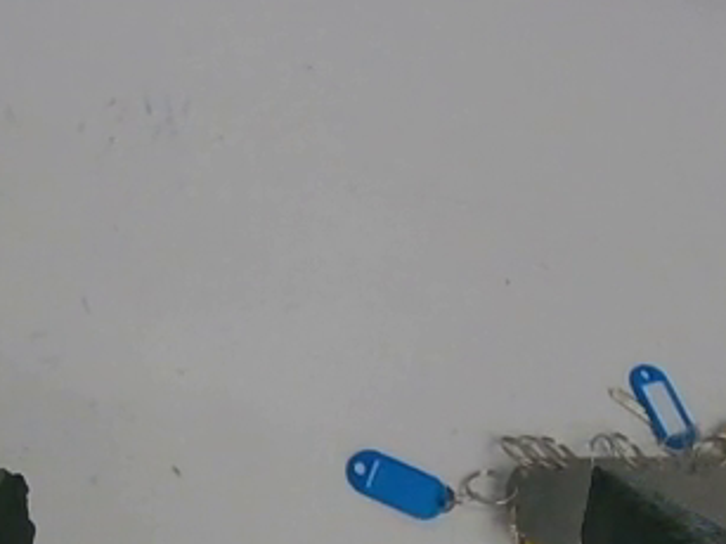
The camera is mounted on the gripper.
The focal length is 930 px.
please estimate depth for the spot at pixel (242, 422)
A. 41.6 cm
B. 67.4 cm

A. 41.6 cm

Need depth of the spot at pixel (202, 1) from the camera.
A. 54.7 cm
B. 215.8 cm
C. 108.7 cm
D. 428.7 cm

A. 54.7 cm

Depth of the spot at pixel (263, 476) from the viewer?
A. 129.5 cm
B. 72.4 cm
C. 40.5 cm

C. 40.5 cm

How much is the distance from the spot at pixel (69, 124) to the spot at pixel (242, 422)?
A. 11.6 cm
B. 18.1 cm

B. 18.1 cm

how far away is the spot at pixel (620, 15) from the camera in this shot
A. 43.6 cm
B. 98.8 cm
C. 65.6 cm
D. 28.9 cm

C. 65.6 cm

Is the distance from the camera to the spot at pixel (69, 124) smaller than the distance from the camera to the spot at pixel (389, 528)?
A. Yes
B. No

B. No

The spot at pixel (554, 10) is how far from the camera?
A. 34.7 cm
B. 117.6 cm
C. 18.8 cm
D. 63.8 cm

D. 63.8 cm

